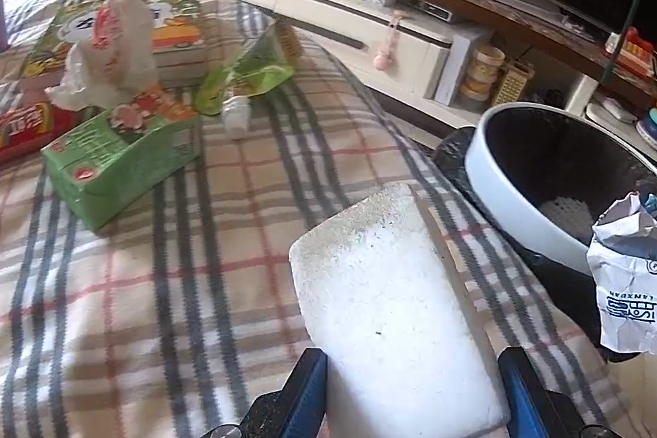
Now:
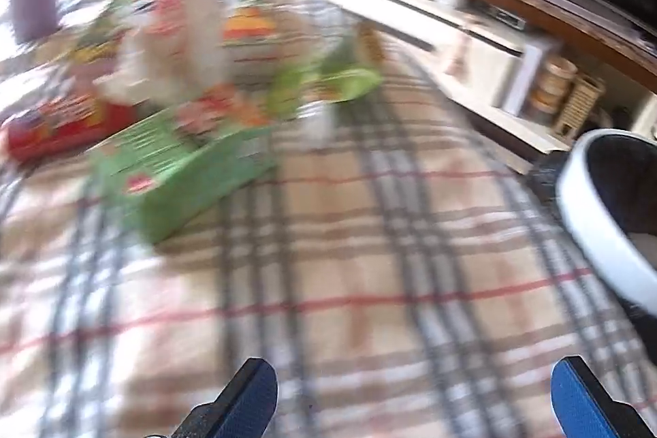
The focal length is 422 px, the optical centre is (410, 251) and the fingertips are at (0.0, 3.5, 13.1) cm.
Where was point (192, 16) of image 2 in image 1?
[127, 28]
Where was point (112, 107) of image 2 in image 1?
[58, 115]
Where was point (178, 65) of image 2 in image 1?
[115, 73]
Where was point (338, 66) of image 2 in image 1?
[257, 64]
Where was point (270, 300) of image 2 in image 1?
[197, 264]
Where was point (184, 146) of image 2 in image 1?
[122, 141]
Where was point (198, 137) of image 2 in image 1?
[134, 132]
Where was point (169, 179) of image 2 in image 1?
[109, 169]
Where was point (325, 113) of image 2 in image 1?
[244, 106]
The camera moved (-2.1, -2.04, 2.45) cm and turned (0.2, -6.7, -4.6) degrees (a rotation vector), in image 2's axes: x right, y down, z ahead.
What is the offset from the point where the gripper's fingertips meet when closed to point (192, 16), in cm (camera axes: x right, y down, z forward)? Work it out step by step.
In image 1: (127, 28)
Lens distortion: too large to triangulate
Depth ≈ 18.1 cm
Right of the camera ≈ -11.9 cm
Down from the camera ≈ -12.8 cm
From the fingertips = (right, down, depth) - fingertips = (-11.9, -12.8, 18.1) - (0.0, 3.5, 13.1) = (-11.9, -16.3, 5.0) cm
Between the fingers? no
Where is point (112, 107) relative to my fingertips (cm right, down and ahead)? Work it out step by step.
In image 1: (58, 115)
Lens distortion: too large to triangulate
Depth ≈ 19.3 cm
Right of the camera ≈ -17.6 cm
Down from the camera ≈ -8.5 cm
From the fingertips = (right, down, depth) - fingertips = (-17.6, -8.5, 19.3) - (0.0, 3.5, 13.1) = (-17.6, -12.0, 6.2) cm
Between the fingers? no
